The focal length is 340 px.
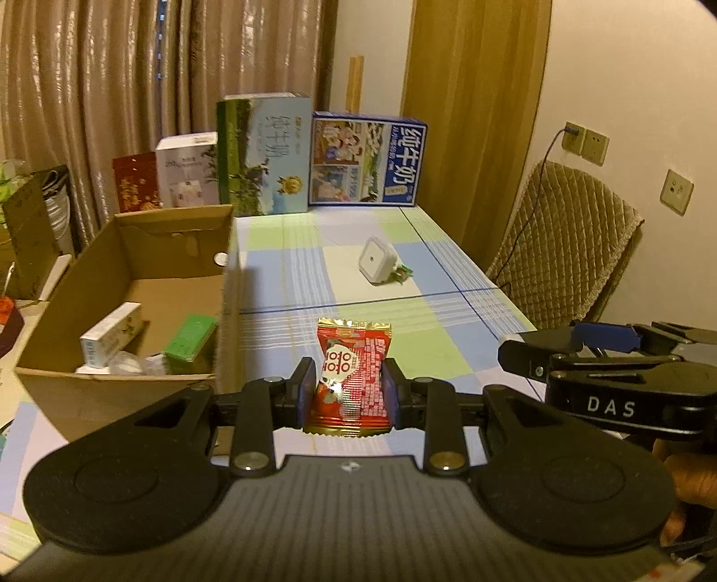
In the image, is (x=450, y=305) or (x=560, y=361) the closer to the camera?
(x=560, y=361)

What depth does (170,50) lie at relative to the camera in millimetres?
1066

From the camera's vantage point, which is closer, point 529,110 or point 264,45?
point 529,110

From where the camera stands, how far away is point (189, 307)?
47.7 centimetres

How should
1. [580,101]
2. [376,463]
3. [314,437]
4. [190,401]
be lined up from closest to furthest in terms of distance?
1. [376,463]
2. [190,401]
3. [314,437]
4. [580,101]

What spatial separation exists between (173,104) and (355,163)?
1095mm

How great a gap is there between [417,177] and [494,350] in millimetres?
524

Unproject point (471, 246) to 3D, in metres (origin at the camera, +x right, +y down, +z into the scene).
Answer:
(0.447, -0.136, 1.172)

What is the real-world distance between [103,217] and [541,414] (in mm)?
1951

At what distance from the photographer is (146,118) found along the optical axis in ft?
4.099

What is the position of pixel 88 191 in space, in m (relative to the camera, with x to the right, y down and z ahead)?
(-1.348, -0.474, 1.277)

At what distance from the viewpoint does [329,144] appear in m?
0.738

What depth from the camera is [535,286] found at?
0.956m

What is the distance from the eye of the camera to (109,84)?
41.97 inches

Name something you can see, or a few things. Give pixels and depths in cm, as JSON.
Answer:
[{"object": "open cardboard box", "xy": [135, 269], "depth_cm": 50.1}, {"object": "red snack packet", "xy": [352, 374], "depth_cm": 15.2}, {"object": "white carton", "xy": [110, 334], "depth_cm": 32.7}, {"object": "white plug adapter", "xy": [377, 260], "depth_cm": 56.5}, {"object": "green carton", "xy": [191, 338], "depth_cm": 27.0}, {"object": "padded chair", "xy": [565, 251], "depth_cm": 83.7}]

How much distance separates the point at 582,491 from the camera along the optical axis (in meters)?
0.041

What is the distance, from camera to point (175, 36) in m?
1.046

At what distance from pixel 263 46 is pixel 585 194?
1.450 m
